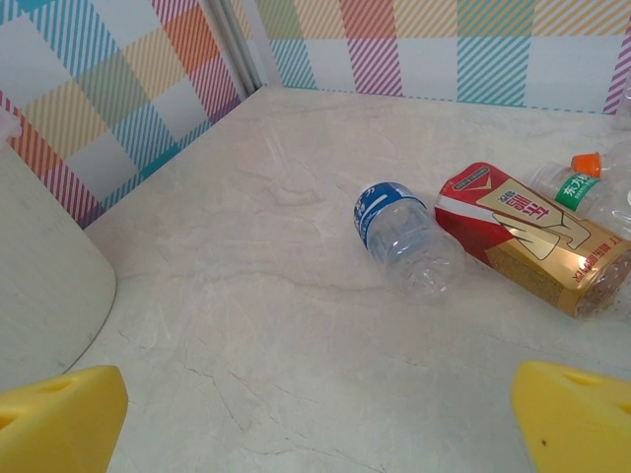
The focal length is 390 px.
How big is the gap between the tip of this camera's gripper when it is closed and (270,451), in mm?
232

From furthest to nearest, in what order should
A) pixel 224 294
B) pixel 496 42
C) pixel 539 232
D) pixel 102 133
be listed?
pixel 102 133, pixel 496 42, pixel 224 294, pixel 539 232

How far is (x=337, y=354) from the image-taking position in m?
0.33

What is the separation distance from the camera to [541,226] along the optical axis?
0.28m

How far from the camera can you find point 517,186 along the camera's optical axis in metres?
0.31

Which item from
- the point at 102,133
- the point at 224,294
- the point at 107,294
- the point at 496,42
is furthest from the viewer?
the point at 102,133

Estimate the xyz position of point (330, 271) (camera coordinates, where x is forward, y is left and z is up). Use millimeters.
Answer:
(389, -20, -34)

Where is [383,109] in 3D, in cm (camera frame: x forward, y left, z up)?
(57.4, -10.7, 19.0)

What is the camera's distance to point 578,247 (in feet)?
0.85

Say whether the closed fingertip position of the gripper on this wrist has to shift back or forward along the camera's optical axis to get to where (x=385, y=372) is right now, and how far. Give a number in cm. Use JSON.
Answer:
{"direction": "forward", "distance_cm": 21.0}

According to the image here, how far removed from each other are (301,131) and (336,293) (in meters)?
0.32

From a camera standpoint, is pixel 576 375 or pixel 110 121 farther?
pixel 110 121

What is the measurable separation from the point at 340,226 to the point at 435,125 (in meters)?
0.20

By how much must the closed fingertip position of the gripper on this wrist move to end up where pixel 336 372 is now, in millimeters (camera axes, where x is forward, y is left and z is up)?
(221, -19, -75)

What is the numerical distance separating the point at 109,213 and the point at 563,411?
0.63 meters

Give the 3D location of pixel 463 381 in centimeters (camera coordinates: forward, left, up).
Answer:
(28.2, -11.2, -10.6)

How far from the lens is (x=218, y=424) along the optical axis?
311 mm

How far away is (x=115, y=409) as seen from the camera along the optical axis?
0.09 metres

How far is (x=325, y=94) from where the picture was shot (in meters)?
0.66

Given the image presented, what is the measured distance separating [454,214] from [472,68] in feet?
0.95

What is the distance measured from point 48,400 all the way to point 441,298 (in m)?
0.31

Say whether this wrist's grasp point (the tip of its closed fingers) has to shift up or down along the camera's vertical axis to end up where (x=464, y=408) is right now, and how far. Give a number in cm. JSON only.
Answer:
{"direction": "down", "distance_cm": 8.5}

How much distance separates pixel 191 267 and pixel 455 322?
0.29m

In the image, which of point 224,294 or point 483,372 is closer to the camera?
point 483,372

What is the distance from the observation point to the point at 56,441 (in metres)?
0.07

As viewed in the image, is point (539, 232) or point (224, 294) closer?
point (539, 232)

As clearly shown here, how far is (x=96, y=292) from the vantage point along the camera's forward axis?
16.48 inches
